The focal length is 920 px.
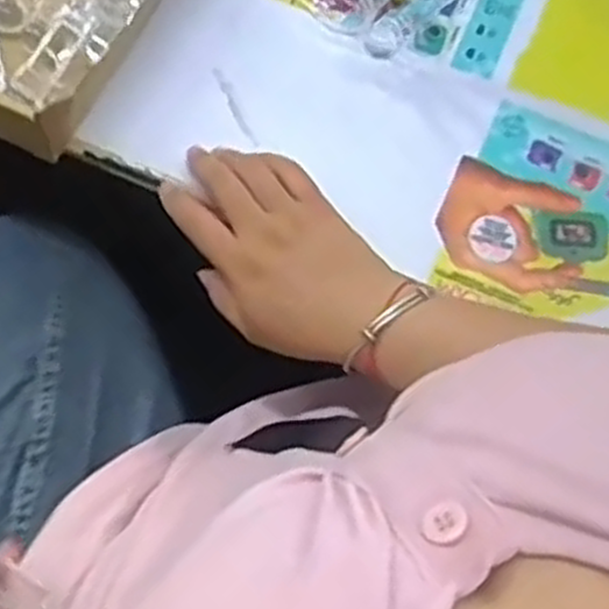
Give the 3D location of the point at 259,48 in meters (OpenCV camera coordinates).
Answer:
(-0.029, -0.163, 0.567)

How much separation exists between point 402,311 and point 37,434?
0.222 m

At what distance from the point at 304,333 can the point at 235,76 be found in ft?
0.572

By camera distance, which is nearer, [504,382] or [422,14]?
[504,382]

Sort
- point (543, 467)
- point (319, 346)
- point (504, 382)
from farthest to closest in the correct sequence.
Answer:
point (319, 346) > point (504, 382) > point (543, 467)

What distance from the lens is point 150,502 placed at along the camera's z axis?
528 millimetres

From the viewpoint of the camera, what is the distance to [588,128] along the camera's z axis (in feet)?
1.867

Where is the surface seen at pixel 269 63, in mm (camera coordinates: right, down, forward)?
(-22, -152, 565)

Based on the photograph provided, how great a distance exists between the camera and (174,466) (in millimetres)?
557

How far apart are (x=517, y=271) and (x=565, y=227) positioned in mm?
42

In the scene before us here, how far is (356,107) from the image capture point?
1.852ft

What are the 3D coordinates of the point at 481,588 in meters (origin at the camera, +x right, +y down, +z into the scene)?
(0.052, 0.083, 0.281)

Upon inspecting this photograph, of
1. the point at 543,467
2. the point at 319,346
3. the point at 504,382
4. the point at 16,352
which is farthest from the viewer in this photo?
the point at 16,352

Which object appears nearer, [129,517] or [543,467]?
[543,467]

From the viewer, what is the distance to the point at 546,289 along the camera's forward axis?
0.534m

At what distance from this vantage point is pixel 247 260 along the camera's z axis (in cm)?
50.9

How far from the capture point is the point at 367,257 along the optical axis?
527 mm

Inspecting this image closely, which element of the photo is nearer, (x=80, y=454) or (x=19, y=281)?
(x=80, y=454)

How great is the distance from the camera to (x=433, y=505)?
0.983ft

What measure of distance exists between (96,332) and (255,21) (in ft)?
0.733

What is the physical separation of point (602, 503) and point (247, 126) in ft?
1.170

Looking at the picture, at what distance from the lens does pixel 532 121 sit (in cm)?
56.2

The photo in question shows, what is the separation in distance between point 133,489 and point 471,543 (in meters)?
0.286
